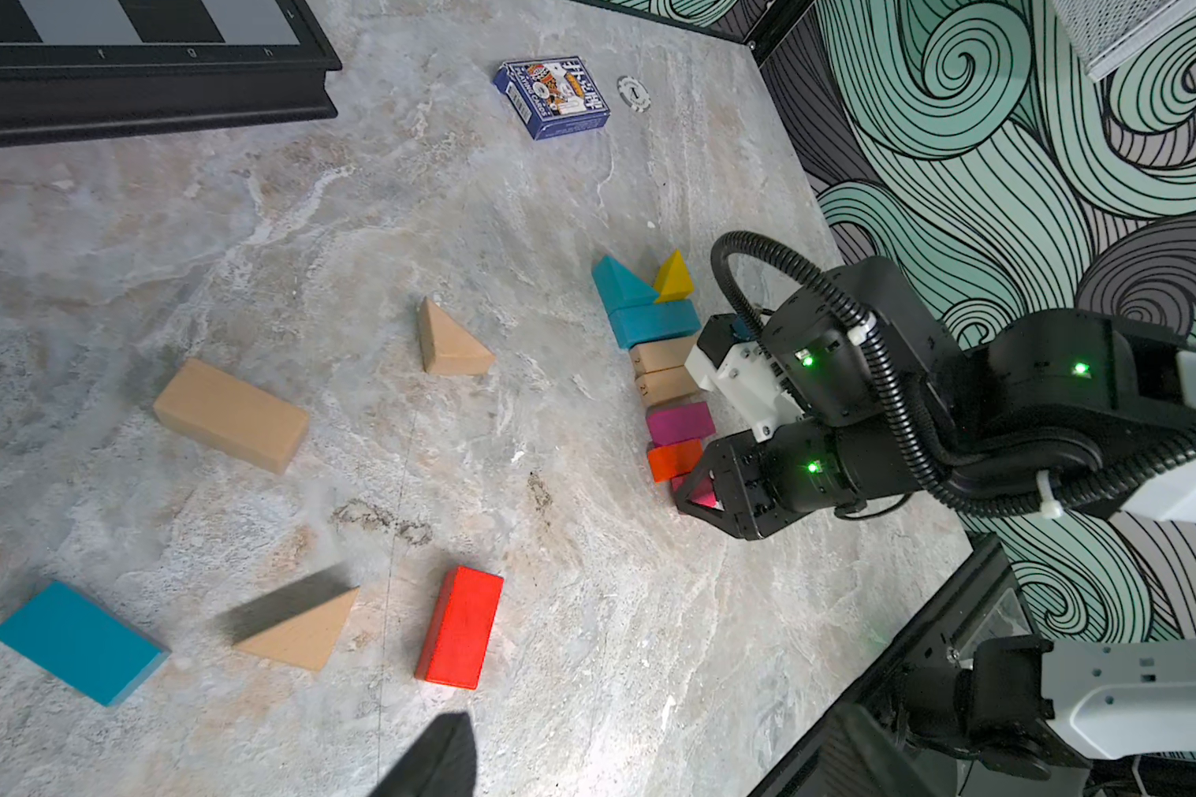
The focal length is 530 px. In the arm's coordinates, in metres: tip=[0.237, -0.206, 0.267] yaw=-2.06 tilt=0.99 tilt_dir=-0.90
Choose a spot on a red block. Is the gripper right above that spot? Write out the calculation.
Red block: pixel (453, 653)
Where the gripper would land: (406, 691)
Offset right in the picture ≈ 0.017 m
Offset up in the picture ≈ 0.018 m
Picture right, in the arm's axes = (cos(yaw), sin(yaw)) = (cos(-2.06), sin(-2.06)) = (-0.470, -0.883)
Picture up, in the arm's axes = (-sin(yaw), cos(yaw)) = (0.883, -0.470)
Move = offset right × picture right + offset up × picture up = 0.017 × (-0.470, -0.883) + 0.018 × (0.883, -0.470) = (0.008, -0.023) m
Goal = tip + move = (0.237, -0.206) + (0.008, -0.023) = (0.245, -0.229) m
Length of the move = √(0.008² + (-0.023)²) = 0.024 m
Lined up (within 0.02 m)? 0.024 ≥ 0.02, so no
